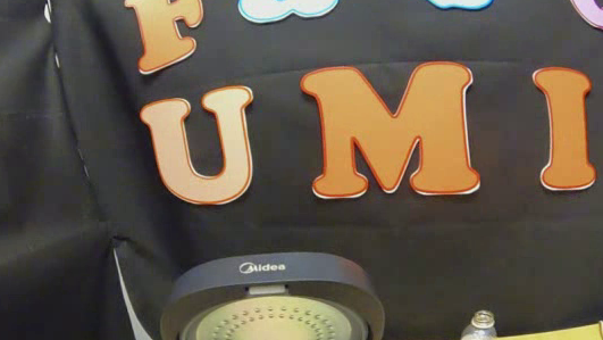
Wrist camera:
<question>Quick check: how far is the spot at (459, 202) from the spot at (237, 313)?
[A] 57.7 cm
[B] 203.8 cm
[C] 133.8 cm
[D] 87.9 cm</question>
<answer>[A] 57.7 cm</answer>
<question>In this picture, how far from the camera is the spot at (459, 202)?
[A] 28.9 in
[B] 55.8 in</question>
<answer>[A] 28.9 in</answer>
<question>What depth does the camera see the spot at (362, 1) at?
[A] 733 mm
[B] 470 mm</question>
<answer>[A] 733 mm</answer>
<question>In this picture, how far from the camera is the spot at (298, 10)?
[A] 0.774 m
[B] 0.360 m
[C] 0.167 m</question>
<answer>[A] 0.774 m</answer>
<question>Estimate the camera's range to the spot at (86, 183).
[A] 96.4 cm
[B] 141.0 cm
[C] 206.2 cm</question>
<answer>[A] 96.4 cm</answer>
